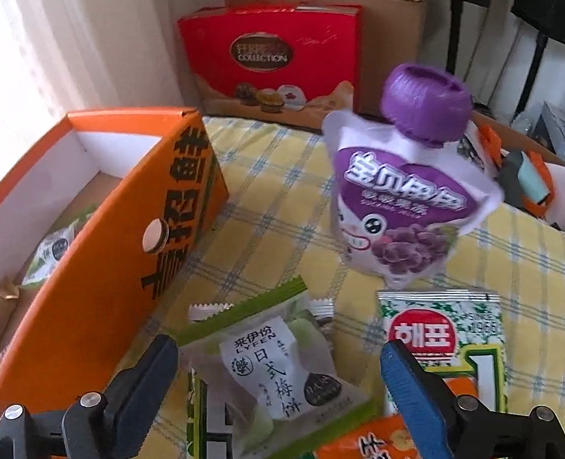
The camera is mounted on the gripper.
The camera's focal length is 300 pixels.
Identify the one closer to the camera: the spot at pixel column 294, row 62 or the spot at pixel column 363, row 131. the spot at pixel column 363, row 131
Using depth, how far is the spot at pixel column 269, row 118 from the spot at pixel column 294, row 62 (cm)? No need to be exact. 14 cm
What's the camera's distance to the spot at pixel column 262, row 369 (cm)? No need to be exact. 11 cm
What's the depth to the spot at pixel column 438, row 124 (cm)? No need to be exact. 8 cm
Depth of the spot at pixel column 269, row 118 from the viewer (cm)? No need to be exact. 56 cm
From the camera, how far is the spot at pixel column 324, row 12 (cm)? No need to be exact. 36 cm
